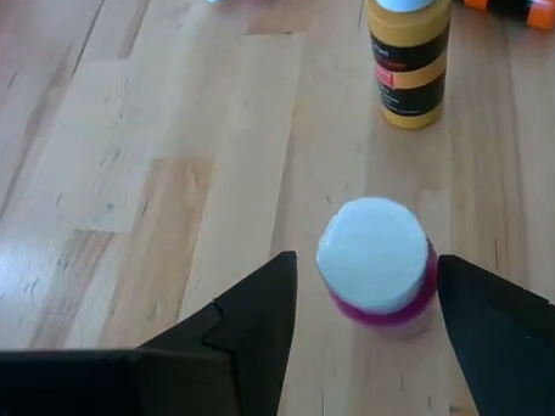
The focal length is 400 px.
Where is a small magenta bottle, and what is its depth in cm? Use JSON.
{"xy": [376, 270], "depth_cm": 9.4}
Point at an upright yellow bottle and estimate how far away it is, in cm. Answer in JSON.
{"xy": [408, 54], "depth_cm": 16.2}
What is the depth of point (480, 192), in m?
0.195
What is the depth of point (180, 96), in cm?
25.7
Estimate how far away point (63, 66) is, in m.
0.292
